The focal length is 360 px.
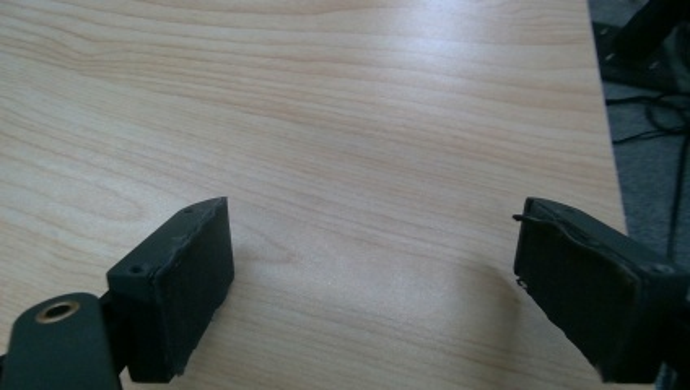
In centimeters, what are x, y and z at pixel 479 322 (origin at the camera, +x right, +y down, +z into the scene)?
(3.7, 3.5, 9.7)

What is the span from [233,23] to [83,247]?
0.358 feet

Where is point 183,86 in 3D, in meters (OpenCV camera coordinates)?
(-0.062, -0.041, 0.135)

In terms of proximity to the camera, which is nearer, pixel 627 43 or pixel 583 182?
pixel 583 182

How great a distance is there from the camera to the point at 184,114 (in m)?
0.13

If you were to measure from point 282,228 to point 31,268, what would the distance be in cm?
7.0

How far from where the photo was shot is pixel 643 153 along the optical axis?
3.290 ft

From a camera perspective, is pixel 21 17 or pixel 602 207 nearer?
pixel 602 207

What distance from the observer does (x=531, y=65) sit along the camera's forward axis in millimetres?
151

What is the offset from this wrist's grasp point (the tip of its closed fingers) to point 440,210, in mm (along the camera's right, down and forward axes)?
(22, -1, 1)

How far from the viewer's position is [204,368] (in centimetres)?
8.8

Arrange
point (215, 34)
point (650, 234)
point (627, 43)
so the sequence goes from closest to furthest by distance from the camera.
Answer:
1. point (215, 34)
2. point (650, 234)
3. point (627, 43)

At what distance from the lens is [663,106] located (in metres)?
1.09

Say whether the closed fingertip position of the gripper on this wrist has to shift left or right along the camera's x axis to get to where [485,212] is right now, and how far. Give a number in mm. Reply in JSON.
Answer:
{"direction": "right", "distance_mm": 37}

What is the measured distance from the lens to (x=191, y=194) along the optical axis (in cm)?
11.2

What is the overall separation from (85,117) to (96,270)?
0.06 metres

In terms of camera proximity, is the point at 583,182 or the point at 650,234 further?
the point at 650,234

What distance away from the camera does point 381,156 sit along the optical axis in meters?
0.12

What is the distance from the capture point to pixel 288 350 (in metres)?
0.09

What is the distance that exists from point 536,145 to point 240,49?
0.403 ft

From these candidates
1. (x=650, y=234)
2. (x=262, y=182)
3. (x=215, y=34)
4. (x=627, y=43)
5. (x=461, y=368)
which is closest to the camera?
(x=461, y=368)

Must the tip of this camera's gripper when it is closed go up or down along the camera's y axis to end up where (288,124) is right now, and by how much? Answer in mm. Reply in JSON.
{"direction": "up", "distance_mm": 32}

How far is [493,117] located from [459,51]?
0.126ft

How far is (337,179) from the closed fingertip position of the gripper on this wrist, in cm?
1.7

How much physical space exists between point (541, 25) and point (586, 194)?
3.67 inches

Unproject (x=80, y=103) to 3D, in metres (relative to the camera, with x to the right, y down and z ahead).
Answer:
(-0.097, -0.034, 0.129)

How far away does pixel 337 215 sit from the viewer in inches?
4.36
